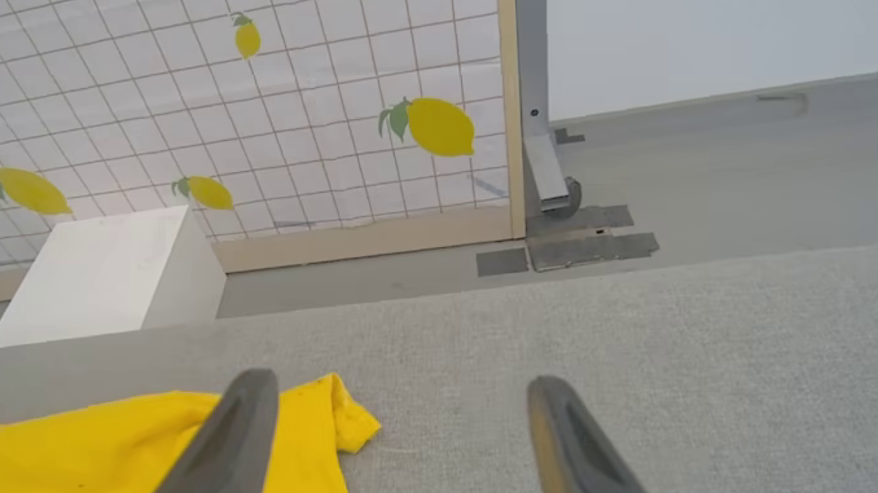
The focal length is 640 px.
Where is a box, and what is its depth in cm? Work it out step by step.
Pixel: (105, 277)
Edge pixels: (20, 285), (217, 260)
Span in pixels = sqrt((217 - 20)**2 + (285 - 260)**2) = 199 px
Real span ~ 26.9 cm
Distance from the camera = focal length * real span / span in pixels = 640 * 26.9 / 199 = 86.5 cm
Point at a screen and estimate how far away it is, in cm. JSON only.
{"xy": [66, 64], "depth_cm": 76.4}
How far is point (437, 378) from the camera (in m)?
0.349
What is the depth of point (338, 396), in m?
0.335
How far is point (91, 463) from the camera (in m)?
0.338
